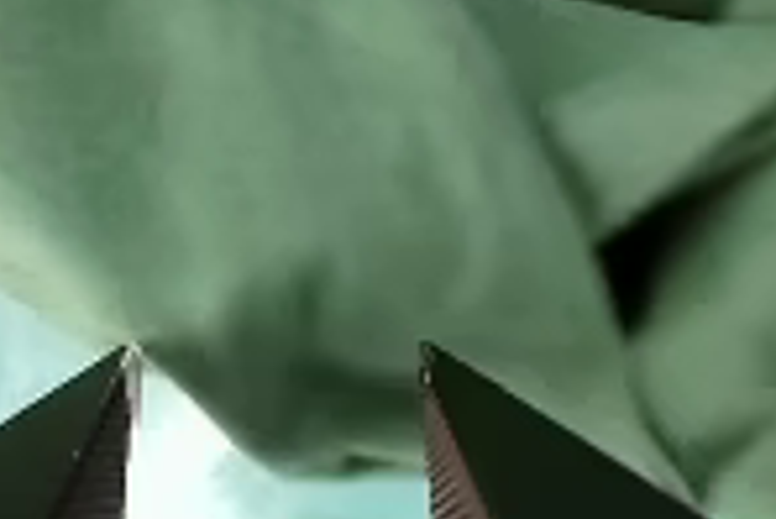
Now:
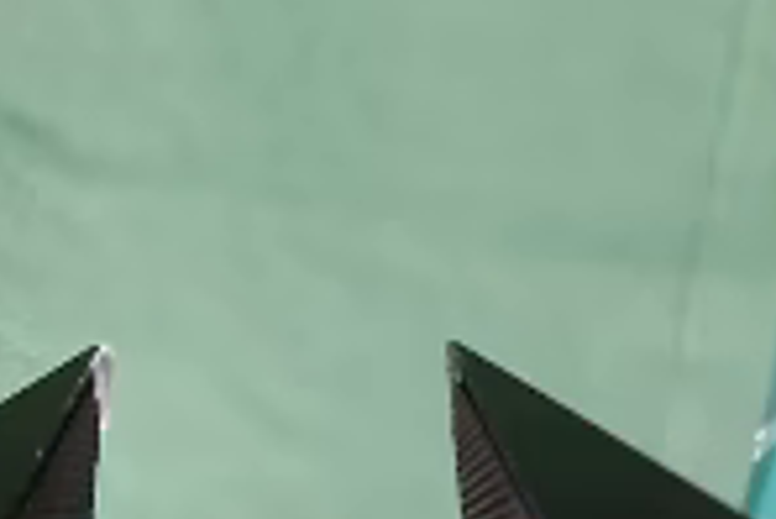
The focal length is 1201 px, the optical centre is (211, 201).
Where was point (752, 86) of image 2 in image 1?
out of view
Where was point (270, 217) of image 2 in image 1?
out of view
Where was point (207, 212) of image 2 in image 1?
out of view
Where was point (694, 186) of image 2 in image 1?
out of view
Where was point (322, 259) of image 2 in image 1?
out of view
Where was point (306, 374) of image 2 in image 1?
out of view
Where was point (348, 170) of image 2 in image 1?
out of view
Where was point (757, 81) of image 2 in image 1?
out of view
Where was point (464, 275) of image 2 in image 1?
out of view
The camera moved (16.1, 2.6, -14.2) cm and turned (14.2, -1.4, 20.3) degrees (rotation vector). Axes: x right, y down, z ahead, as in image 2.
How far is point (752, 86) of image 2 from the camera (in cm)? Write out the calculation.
Same point in image 1: out of view, so can't triangulate
Depth ≈ 29.1 cm
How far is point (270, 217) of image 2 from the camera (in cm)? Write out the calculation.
Same point in image 1: out of view, so can't triangulate
Depth ≈ 35.7 cm
